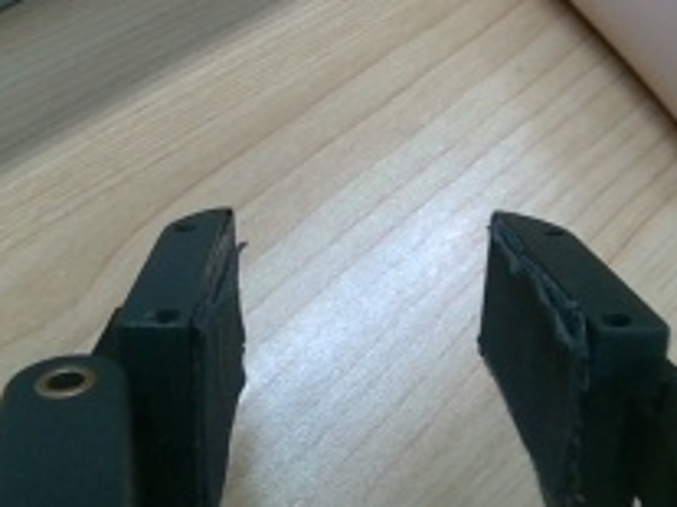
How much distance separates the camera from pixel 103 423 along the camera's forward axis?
6.6cm

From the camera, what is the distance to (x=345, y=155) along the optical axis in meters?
0.163

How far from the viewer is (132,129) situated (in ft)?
0.532

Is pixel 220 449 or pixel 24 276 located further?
pixel 24 276

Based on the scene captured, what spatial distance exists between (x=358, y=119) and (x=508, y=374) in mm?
87

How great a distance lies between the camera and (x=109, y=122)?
0.163 meters

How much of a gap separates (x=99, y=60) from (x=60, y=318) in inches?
2.76

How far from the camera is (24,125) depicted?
6.30 inches

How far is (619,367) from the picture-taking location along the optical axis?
0.077 m

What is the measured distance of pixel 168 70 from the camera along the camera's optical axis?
17.3 centimetres

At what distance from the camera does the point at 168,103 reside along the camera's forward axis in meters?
0.167

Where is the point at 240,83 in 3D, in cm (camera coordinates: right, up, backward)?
(-2.4, 4.1, -17.2)

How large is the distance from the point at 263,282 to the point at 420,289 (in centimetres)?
3.2

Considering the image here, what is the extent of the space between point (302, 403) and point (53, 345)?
0.160ft

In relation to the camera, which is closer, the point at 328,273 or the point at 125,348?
the point at 125,348

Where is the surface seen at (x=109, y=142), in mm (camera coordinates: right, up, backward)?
(-52, 25, -160)

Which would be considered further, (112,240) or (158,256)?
(112,240)

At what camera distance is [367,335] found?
0.140 metres

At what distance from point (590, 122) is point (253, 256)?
8.9 centimetres

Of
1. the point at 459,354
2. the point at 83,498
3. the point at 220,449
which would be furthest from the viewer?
the point at 459,354

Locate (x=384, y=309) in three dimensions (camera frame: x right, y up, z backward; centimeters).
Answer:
(0.9, -1.1, -14.3)

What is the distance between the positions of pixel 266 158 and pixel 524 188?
59 millimetres

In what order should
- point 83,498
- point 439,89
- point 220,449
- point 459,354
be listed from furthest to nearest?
point 439,89 > point 459,354 > point 220,449 > point 83,498
